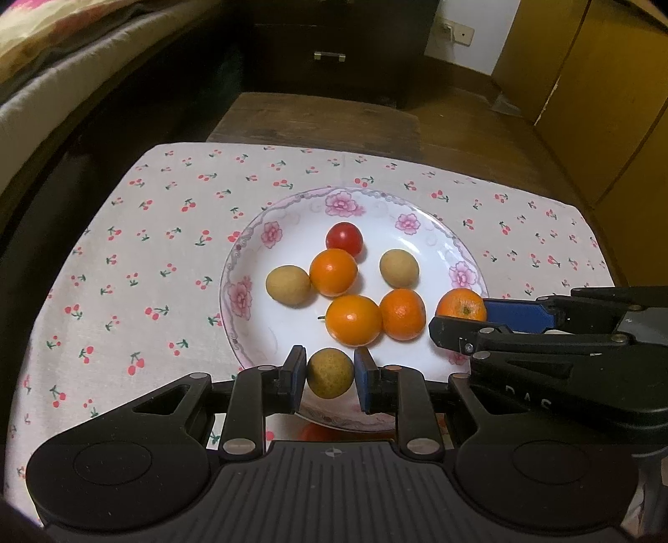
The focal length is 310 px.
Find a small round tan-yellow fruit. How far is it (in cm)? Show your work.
Position in the image: (330, 373)
Edge pixels: (329, 399), (332, 347)
Span in pixels = sqrt((332 - 329)^2 + (399 - 347)^2) = 52 px
Real span: about 2.5 cm
Distance from the camera = focal length * real span / span in pixels = 310 * 2.5 / 52 = 14.9 cm
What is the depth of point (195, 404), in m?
0.077
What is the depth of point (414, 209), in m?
0.246
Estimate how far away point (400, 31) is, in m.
0.663
